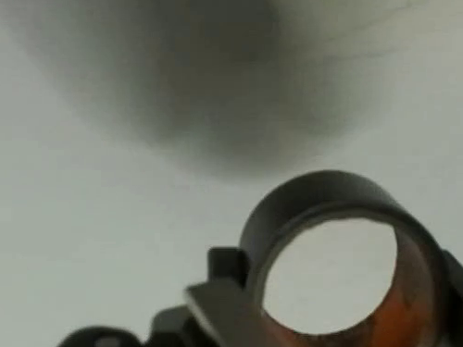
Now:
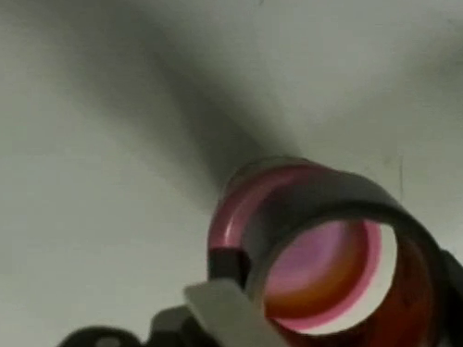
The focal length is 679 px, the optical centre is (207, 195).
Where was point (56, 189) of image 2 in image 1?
out of view
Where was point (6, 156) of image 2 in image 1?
out of view
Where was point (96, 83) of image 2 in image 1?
out of view
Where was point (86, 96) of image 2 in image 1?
out of view
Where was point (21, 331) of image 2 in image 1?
out of view
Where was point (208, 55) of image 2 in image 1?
out of view
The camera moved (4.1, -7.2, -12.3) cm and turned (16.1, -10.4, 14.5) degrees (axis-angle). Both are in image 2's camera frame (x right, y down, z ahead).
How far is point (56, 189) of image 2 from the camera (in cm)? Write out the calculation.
Match in image 1: out of view, so can't triangulate
Depth by eye ≈ 31.6 cm
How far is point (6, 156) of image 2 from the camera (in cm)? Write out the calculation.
Match in image 1: out of view, so can't triangulate
Depth by eye ≈ 32.0 cm
